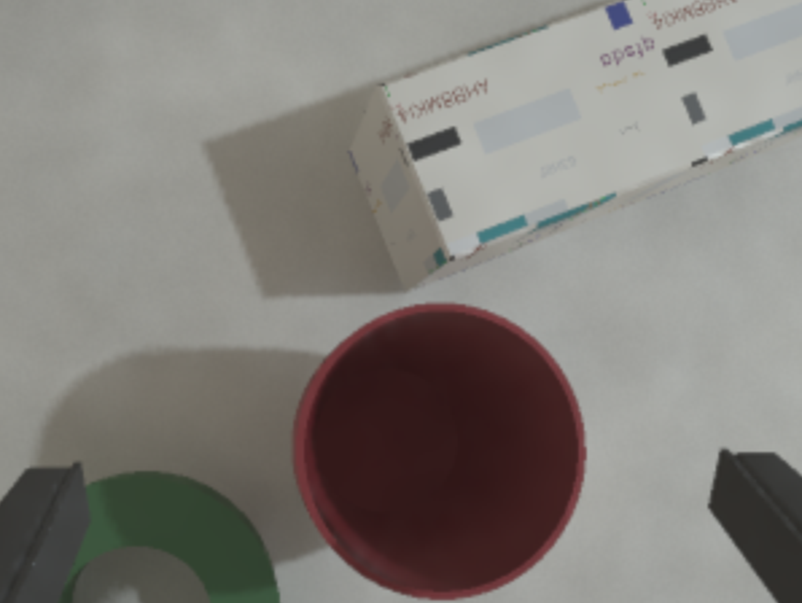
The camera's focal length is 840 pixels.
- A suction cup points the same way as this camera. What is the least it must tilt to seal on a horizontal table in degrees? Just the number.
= 13
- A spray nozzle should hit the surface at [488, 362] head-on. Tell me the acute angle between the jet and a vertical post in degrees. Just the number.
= 85
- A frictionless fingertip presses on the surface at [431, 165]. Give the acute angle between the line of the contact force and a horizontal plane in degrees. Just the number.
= 89
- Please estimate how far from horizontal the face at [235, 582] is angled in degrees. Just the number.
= 0
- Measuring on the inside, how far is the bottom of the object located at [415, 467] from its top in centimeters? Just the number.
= 5.4
